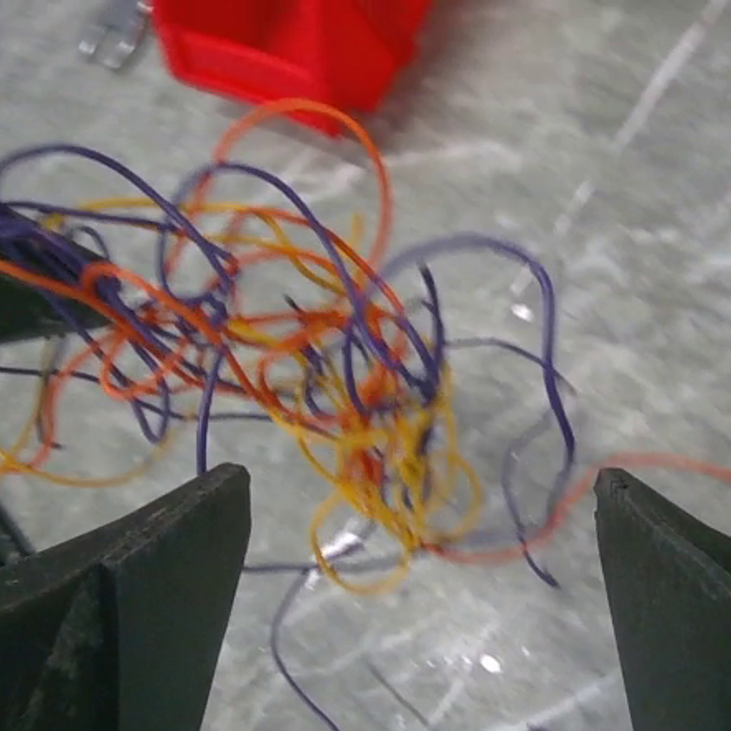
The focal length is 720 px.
Input: Would the gripper still be short of the red plastic bin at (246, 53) after advancing 20cm in the direction it points?
a: Yes b: No
Output: a: Yes
Input: Lateral offset, tool tip to the red plastic bin?
a: 8.9cm to the left b: 8.9cm to the right
Output: a: 8.9cm to the left
